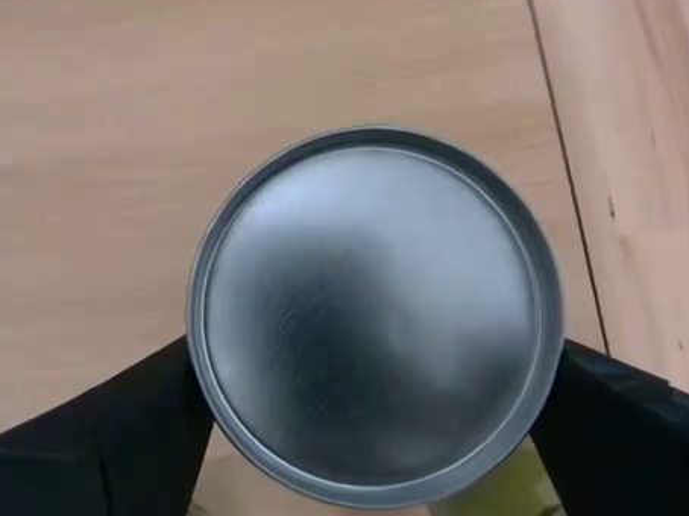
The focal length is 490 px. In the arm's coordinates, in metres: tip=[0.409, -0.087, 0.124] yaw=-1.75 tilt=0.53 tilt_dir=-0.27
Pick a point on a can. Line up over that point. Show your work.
Can: at (372, 316)
Spot straight below the gripper: (373, 341)
Offset right in the picture ~ -0.003 m
Offset up in the picture ~ 0.005 m
Picture right, in the arm's axes = (cos(yaw), sin(yaw)) = (cos(-1.75), sin(-1.75)) = (-0.178, -0.984)
Picture up, in the arm's axes = (-sin(yaw), cos(yaw)) = (0.984, -0.178)
Move = offset right * picture right + offset up * picture up = -0.003 * (-0.178, -0.984) + 0.005 * (0.984, -0.178) = (0.005, 0.002) m
Target = tip + move = (0.409, -0.087) + (0.005, 0.002) = (0.414, -0.085) m
Distance to move = sqrt(0.005**2 + 0.002**2) = 0.005 m
Lined up to begin with (within 0.02 m)? 0.005 < 0.02, so yes
